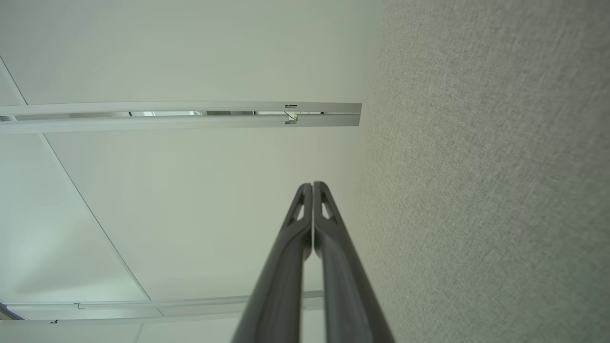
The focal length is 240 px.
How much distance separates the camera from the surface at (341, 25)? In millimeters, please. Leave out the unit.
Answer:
605
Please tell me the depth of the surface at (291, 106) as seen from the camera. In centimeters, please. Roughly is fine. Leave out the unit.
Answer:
71
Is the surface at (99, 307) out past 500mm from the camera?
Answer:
yes
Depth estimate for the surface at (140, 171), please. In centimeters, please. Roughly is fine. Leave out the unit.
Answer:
80
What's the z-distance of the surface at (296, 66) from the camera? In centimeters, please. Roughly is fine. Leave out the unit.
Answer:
65
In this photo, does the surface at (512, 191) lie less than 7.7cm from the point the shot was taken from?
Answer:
no
